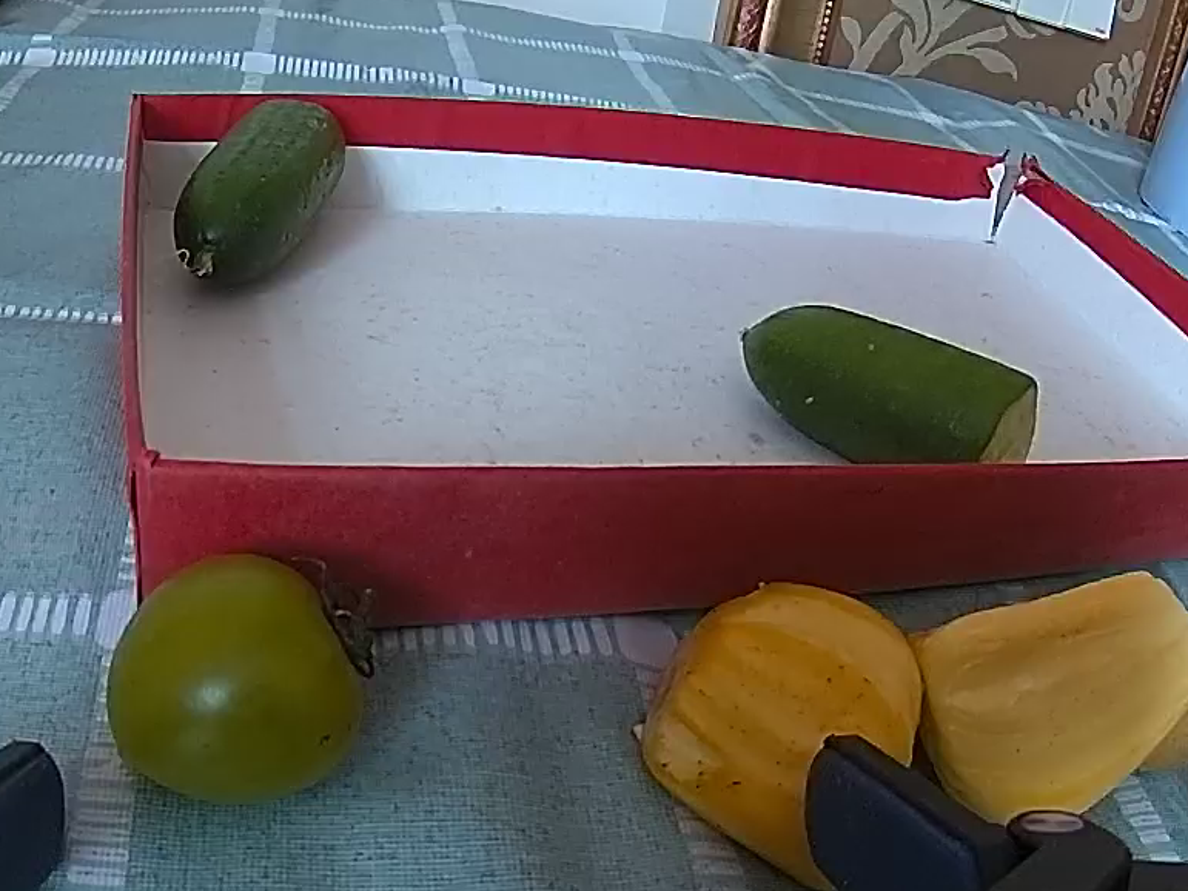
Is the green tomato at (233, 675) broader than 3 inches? Nope
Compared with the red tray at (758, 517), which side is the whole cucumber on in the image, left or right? Left
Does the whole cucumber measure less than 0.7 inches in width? Nope
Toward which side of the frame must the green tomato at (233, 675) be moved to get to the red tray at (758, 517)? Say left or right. Right
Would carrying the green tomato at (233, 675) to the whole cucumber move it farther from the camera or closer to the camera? Farther
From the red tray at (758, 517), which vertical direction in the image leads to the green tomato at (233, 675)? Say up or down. Down
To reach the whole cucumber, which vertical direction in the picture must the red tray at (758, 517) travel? Up
